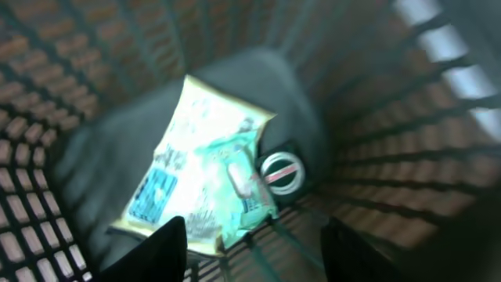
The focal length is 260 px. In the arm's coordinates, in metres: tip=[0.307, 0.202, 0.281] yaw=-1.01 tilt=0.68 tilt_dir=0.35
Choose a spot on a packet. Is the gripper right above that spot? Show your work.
Packet: at (196, 169)
Going straight down, the gripper lands at: (221, 206)
Offset right in the image ~ -0.032 m
Offset up in the image ~ 0.044 m
Image right, in the arm's axes = (cos(yaw), sin(yaw)) = (cos(-1.01), sin(-1.01)) = (0.532, -0.847)
Image up, in the arm's axes = (-sin(yaw), cos(yaw)) = (0.847, 0.532)
Move = offset right * image right + offset up * image up = -0.032 * (0.532, -0.847) + 0.044 * (0.847, 0.532) = (0.020, 0.051) m
Goal = tip + move = (0.307, 0.202) + (0.020, 0.051) = (0.327, 0.253) m
Distance to move = sqrt(0.020**2 + 0.051**2) = 0.055 m
Lined up (within 0.02 m)? 0.055 >= 0.02, so no
